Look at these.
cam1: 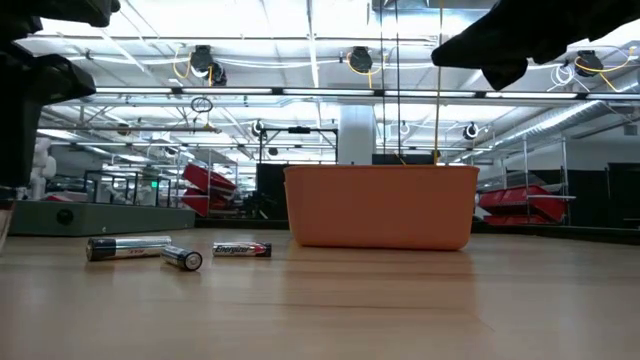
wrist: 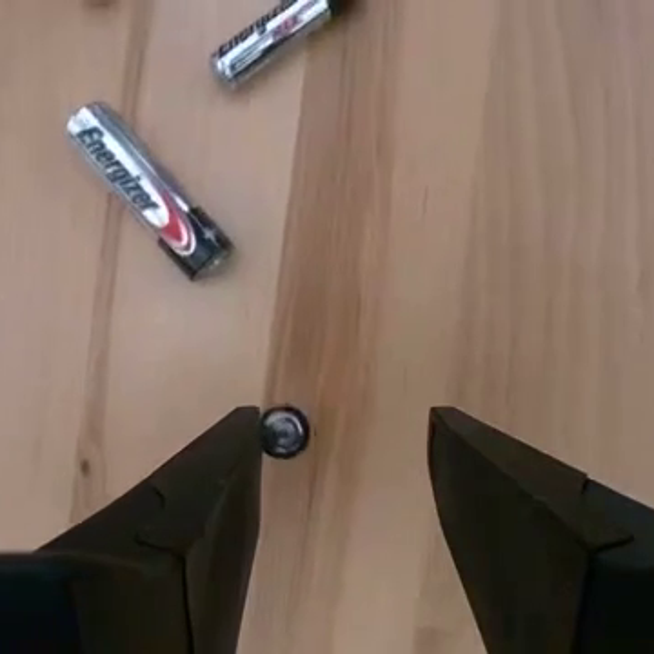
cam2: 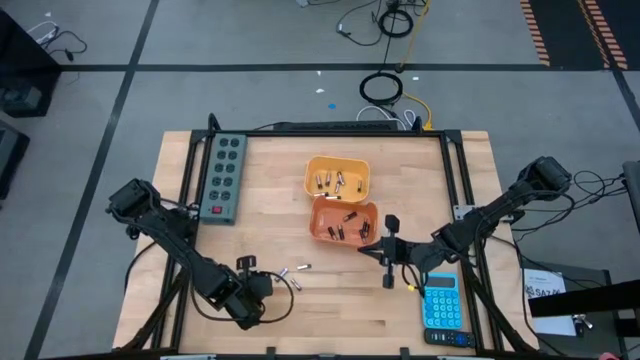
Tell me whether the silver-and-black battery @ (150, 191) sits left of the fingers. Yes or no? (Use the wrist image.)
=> yes
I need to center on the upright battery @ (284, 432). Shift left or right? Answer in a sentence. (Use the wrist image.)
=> To line up with the upright battery @ (284, 432), the gripper must shift left.
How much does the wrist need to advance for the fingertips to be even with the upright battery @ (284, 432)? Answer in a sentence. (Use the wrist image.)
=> Only counting the approach direction, the upright battery @ (284, 432) is forward of the fingertip plane by 0.033 metres.
